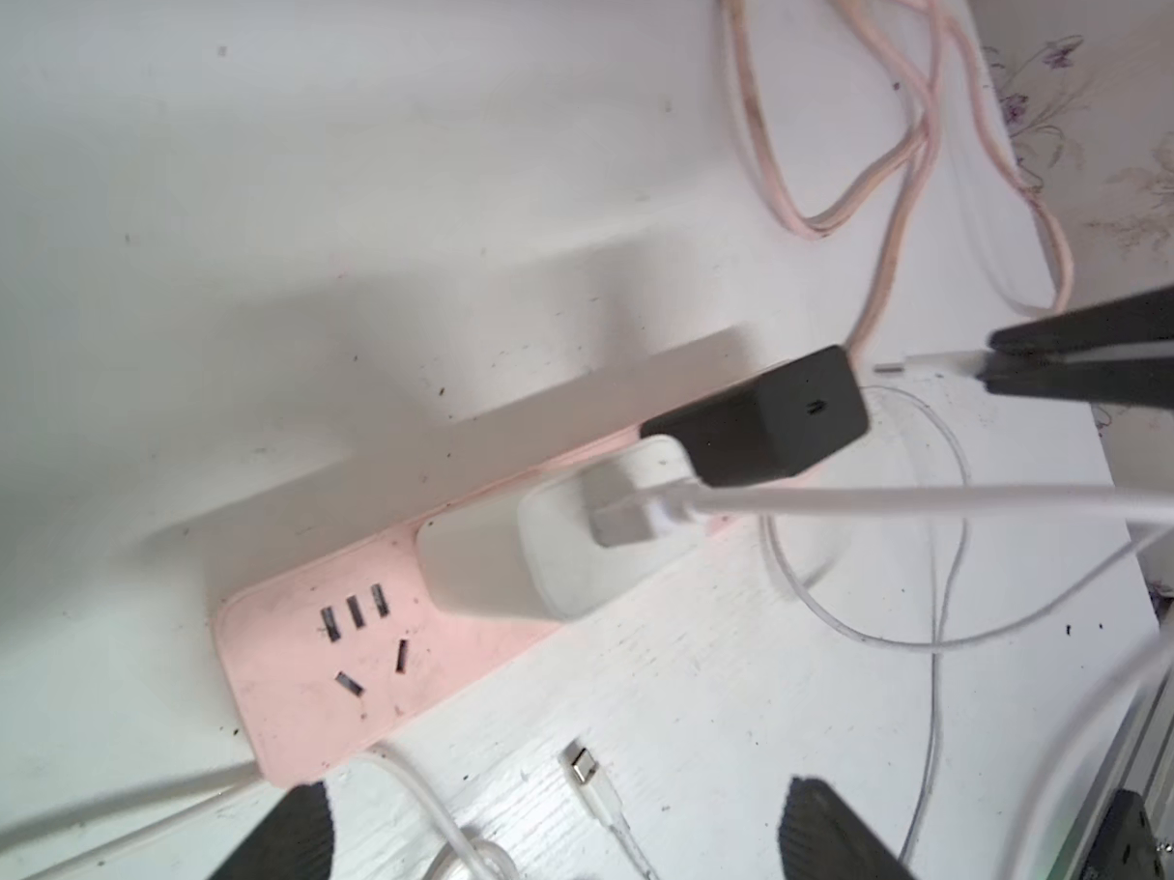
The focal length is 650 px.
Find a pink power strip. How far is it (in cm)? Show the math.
Location: (344, 655)
Edge pixels: (322, 557), (418, 713)
Span in pixels = sqrt((418 - 322)^2 + (713 - 557)^2) = 183 px
Actual span ≈ 4.4 cm
Depth = focal length * actual span / span in pixels = 650 * 4.4 / 183 = 15.6 cm
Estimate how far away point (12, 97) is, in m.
0.159
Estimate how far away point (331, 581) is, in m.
0.158
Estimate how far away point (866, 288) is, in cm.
35.3
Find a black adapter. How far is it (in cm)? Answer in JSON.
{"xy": [762, 429], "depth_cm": 17.5}
